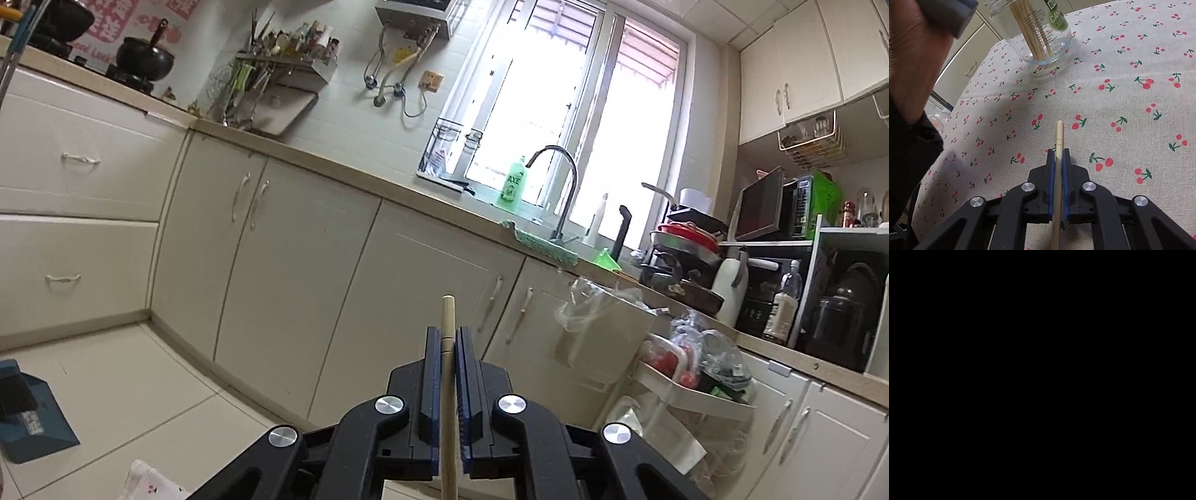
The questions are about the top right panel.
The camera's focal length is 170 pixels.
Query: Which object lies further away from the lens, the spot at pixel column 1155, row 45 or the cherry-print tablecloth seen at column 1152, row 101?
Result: the spot at pixel column 1155, row 45
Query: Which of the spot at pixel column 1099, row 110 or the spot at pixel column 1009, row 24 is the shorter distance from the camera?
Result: the spot at pixel column 1099, row 110
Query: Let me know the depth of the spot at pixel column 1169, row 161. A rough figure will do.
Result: ~8 cm
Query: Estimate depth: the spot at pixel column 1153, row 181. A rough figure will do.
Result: ~8 cm
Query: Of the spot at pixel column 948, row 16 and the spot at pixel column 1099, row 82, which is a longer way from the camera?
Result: the spot at pixel column 1099, row 82
